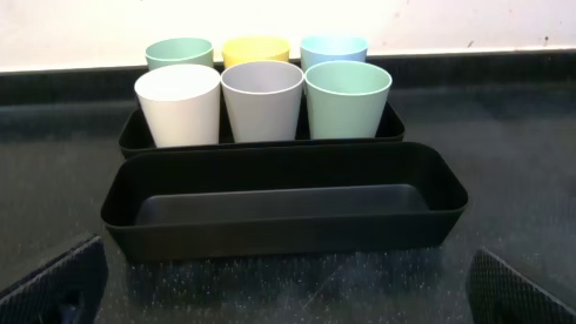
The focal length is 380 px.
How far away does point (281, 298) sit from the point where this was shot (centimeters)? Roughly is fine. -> 28 centimeters.
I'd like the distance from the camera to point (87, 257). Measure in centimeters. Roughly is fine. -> 9 centimeters.
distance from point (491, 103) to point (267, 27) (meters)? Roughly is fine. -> 0.33 meters.
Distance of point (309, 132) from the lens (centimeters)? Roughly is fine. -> 40 centimeters.
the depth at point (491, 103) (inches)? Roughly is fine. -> 21 inches.
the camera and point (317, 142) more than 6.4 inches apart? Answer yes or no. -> Yes.
